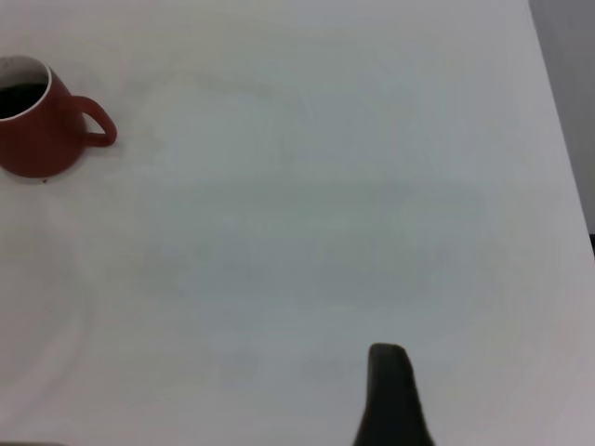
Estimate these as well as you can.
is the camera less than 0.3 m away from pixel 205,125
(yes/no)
No.
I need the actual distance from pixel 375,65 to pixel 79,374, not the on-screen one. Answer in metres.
0.444 m.
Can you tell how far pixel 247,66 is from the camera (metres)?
0.641 m.
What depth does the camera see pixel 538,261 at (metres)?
0.524 m.
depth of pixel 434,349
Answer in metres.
0.482 m.
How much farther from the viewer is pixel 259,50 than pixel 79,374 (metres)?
0.187 m.
